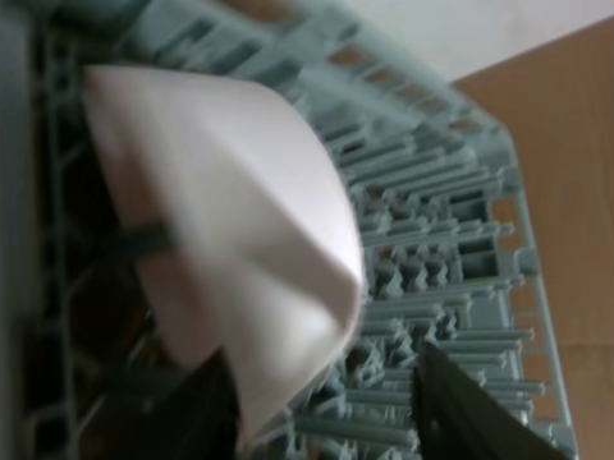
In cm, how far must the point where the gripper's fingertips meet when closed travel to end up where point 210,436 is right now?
2.7

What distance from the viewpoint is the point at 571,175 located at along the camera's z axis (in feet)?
1.747

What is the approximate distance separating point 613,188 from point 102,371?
58.4 centimetres

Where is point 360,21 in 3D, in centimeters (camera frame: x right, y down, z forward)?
(2.8, -11.0, 21.6)

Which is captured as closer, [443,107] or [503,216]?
[443,107]

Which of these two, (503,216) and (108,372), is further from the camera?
(503,216)

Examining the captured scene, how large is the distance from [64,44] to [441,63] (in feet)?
1.674

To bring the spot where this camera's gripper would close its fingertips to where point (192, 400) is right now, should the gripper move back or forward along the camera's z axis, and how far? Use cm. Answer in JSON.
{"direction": "back", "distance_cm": 2.5}

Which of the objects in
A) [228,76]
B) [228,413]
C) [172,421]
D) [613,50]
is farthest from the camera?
[613,50]

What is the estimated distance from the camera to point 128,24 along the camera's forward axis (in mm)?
190

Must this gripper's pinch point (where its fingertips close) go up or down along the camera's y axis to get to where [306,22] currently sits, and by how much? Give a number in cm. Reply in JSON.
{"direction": "up", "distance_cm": 13.9}

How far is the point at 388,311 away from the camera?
350mm

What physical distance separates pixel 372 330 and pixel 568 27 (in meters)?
0.483

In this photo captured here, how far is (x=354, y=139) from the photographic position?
342 mm

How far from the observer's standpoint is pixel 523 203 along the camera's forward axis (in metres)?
0.452

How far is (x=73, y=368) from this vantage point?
6.30 inches

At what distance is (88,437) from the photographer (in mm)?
164

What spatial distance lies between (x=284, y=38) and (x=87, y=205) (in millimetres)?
128

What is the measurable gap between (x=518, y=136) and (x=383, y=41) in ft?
1.392

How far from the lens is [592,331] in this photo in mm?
523

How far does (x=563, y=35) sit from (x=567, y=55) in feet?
0.091

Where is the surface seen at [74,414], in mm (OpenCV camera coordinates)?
(-88, 70, 159)

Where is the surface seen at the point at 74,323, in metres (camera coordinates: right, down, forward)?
(-0.090, 0.036, 0.163)

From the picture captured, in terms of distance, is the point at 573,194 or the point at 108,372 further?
the point at 573,194

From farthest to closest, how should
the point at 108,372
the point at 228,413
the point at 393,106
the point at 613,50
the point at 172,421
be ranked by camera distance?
the point at 613,50, the point at 393,106, the point at 108,372, the point at 228,413, the point at 172,421

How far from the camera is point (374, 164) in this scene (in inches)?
14.33

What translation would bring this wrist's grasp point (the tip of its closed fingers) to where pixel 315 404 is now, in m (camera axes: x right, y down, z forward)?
(0.003, 0.076, 0.167)
